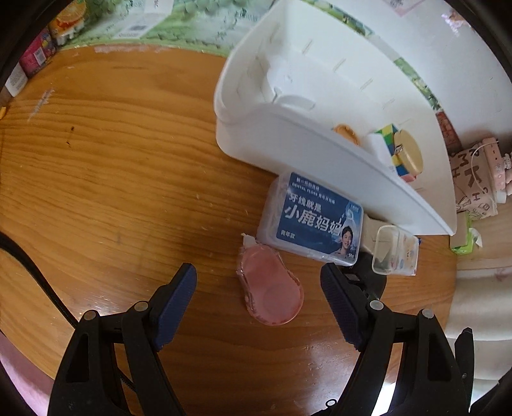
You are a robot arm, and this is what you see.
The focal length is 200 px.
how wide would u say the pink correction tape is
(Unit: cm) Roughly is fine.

about 4cm

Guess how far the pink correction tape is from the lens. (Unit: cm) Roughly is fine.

about 15cm

